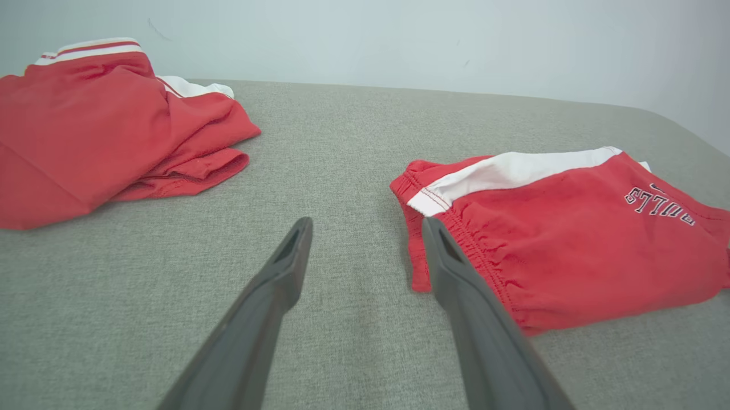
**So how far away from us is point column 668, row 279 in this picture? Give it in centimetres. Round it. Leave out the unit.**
17

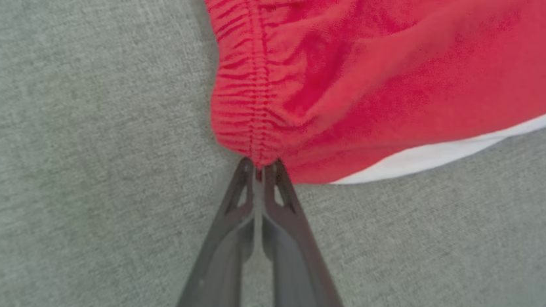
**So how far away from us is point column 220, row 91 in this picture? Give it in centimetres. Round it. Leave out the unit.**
10

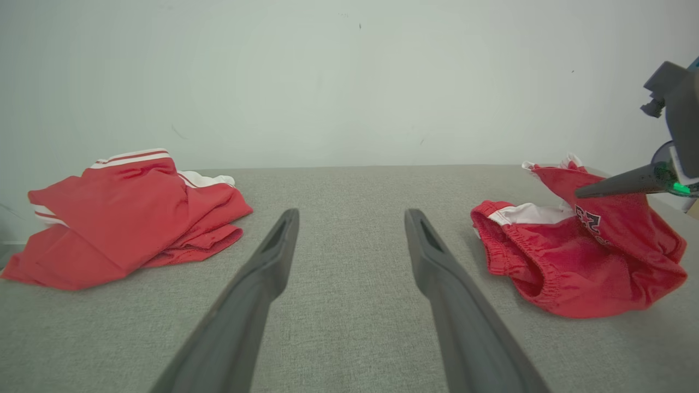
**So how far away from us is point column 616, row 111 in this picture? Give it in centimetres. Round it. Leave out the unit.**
72

